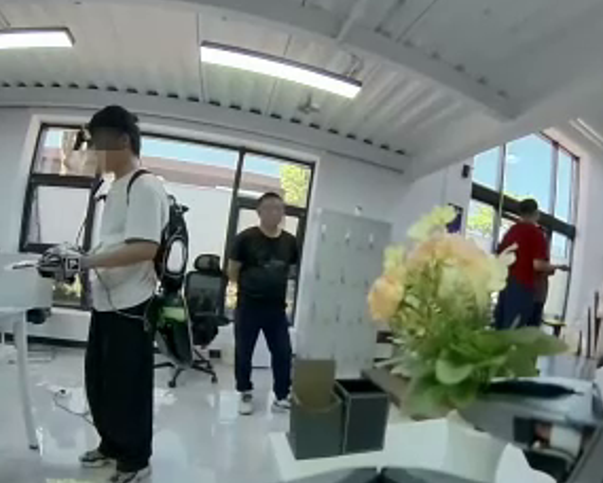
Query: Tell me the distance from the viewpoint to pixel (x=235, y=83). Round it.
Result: 323 cm
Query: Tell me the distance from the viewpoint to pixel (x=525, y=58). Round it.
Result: 190 cm
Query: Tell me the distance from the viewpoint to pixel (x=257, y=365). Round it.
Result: 326 cm
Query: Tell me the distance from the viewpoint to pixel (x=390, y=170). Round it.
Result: 427 cm
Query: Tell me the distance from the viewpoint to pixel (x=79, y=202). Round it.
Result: 364 cm
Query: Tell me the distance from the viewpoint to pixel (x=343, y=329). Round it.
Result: 346 cm
